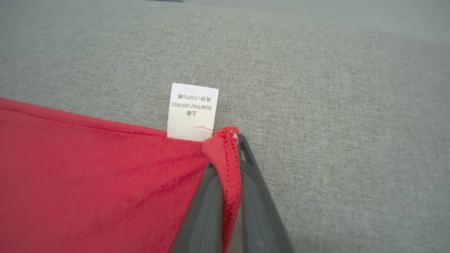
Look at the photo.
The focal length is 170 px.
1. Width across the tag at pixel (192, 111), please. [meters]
0.028 meters
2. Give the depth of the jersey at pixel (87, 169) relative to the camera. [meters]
0.101 meters
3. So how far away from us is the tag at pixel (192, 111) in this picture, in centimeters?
10.4 centimeters
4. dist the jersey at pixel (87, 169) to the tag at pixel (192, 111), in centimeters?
7.1 centimeters
